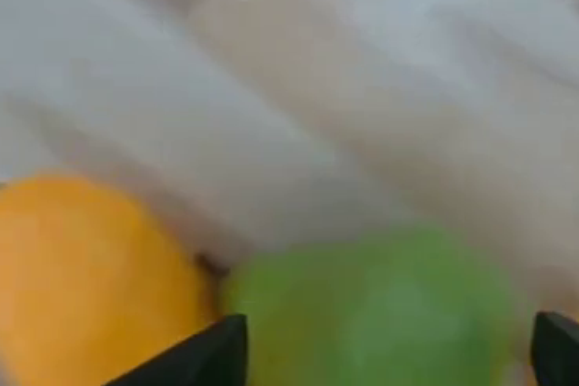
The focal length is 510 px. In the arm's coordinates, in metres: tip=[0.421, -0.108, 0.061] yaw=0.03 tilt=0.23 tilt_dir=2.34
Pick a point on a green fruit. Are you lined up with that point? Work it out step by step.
Green fruit: pixel (371, 374)
Spot straight below the gripper: (394, 307)
Gap right in the picture ≈ -0.005 m
Gap up in the picture ≈ -0.016 m
Picture right, in the arm's axes = (cos(yaw), sin(yaw)) = (cos(0.03), sin(0.03)) = (1.000, 0.030)
Picture up, in the arm's axes = (-sin(yaw), cos(yaw)) = (-0.030, 1.000)
Move = gap right × picture right + gap up × picture up = -0.005 × (1.000, 0.030) + (-0.016) × (-0.030, 1.000) = (-0.005, -0.016) m
Target = tip + move = (0.421, -0.108) + (-0.005, -0.016) = (0.416, -0.124) m
Length of the move = √((-0.005)² + (-0.016)²) = 0.017 m
Lined up (within 0.02 m)? 0.017 < 0.02, so yes
